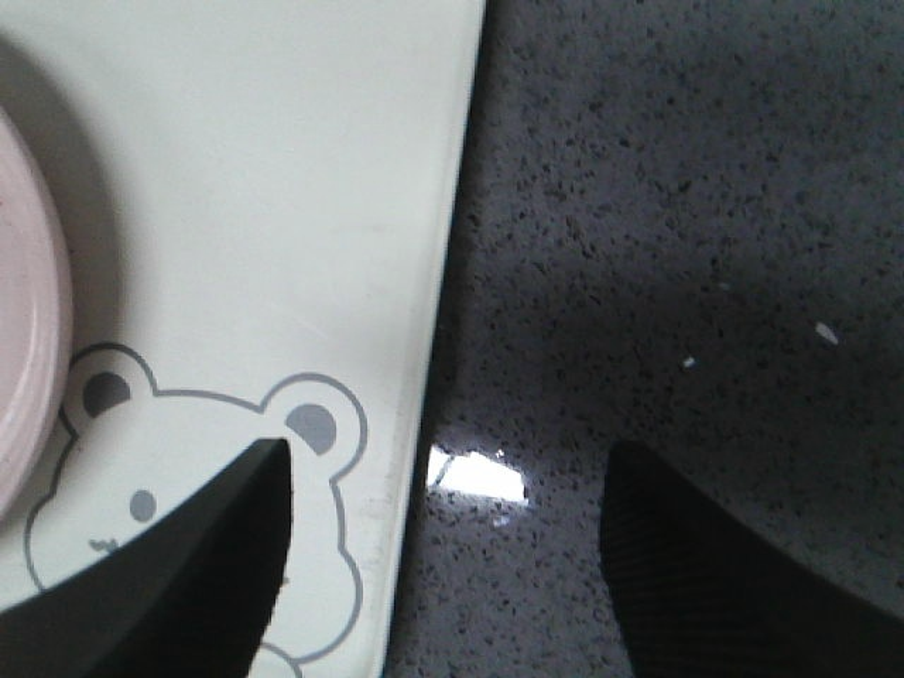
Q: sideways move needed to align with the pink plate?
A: 5.3 inches left.
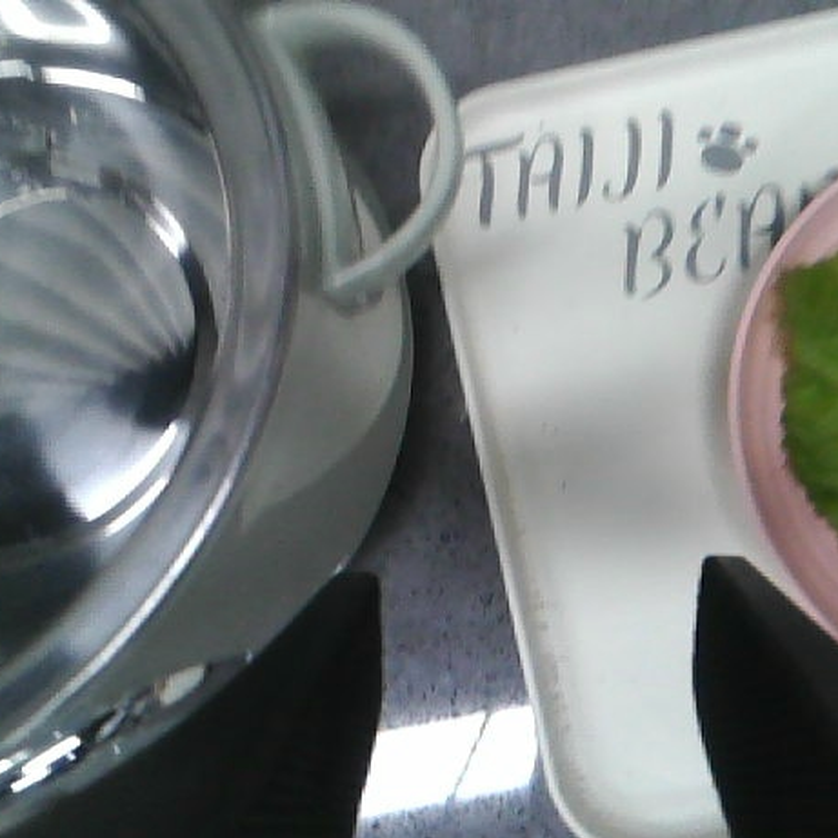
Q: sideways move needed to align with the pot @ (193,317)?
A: 4.3 inches left.
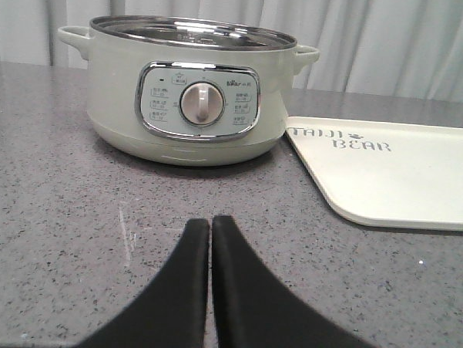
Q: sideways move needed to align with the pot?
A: 0.6 inches left.
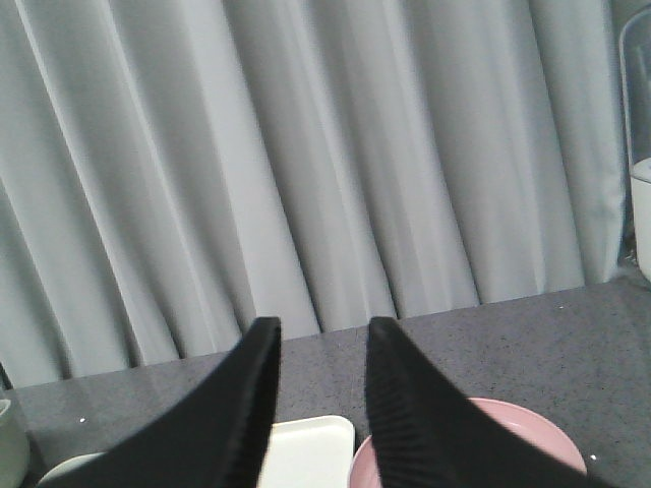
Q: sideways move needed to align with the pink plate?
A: 7.4 inches right.
